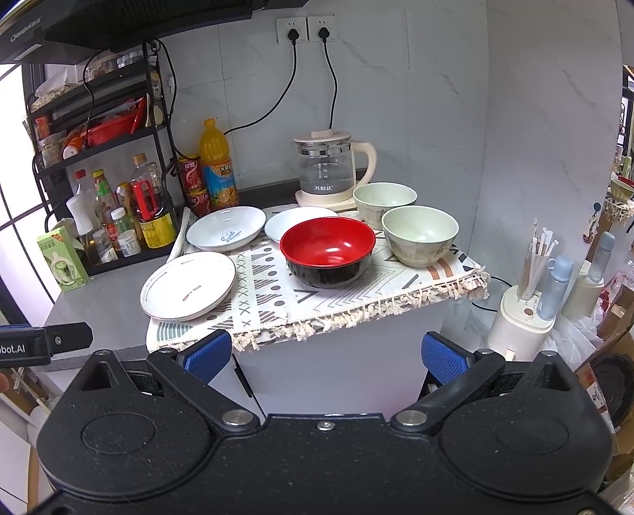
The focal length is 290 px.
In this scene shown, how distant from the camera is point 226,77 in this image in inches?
25.67

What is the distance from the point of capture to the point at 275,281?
0.539 metres

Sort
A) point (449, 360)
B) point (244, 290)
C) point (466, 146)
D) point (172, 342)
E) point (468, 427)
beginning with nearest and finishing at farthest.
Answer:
point (468, 427)
point (449, 360)
point (172, 342)
point (244, 290)
point (466, 146)

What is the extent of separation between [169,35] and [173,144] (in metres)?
0.316

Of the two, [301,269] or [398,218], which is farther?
[398,218]

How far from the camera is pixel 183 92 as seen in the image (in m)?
0.634

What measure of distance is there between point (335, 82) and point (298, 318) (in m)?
0.678

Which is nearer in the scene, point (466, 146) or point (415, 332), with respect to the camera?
point (415, 332)

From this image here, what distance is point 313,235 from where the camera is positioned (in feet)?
1.867

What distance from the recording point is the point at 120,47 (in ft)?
1.399

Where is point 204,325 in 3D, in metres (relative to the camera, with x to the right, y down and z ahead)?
(-0.200, 0.107, 0.452)

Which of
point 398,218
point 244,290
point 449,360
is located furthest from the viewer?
point 398,218

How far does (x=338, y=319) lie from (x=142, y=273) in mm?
475

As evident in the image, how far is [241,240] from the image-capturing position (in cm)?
61.1

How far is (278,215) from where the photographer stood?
2.308 ft

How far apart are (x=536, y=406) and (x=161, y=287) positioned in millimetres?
605

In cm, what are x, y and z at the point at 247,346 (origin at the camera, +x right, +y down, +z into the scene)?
(-13.2, 14.5, 46.8)

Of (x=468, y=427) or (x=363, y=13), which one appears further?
(x=363, y=13)

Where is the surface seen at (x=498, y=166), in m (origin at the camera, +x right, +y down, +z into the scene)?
(0.693, -0.376, 0.995)

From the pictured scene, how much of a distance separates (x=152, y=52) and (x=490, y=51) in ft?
3.697

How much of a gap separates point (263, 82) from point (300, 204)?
1.199ft

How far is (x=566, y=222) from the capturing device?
73.9cm

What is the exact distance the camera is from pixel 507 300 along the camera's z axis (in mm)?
790
